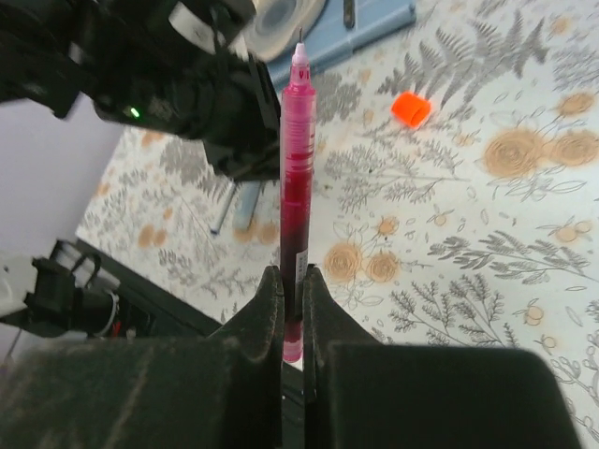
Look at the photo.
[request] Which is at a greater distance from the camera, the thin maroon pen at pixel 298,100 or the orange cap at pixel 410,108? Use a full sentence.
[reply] Of the thin maroon pen at pixel 298,100 and the orange cap at pixel 410,108, the more distant from the viewpoint is the orange cap.
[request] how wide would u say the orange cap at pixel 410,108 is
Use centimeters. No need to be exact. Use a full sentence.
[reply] The orange cap at pixel 410,108 measures 3 cm across.
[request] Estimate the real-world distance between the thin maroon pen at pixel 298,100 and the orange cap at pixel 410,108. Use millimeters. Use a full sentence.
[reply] A straight line from the thin maroon pen at pixel 298,100 to the orange cap at pixel 410,108 would be 295 mm long.
